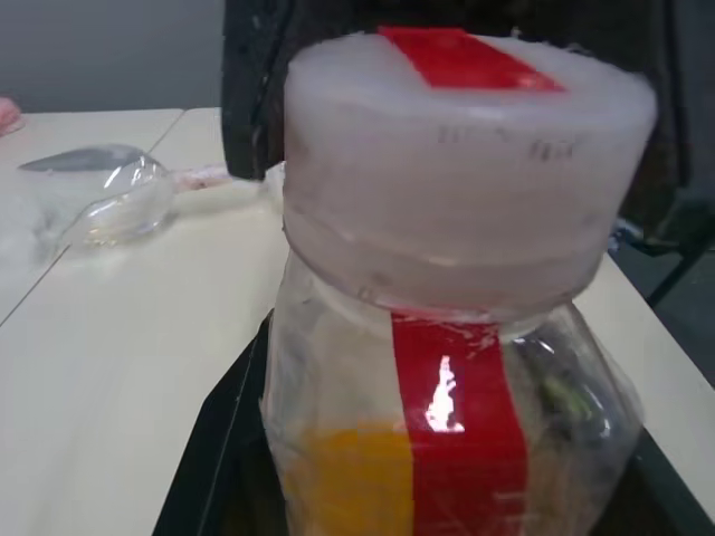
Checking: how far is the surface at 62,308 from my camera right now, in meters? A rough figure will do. Depth: 0.28 m.
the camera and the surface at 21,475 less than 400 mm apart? yes
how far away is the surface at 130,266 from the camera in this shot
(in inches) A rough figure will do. Looks like 12 in.
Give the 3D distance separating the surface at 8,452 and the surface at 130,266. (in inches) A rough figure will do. I'd say 6 in.
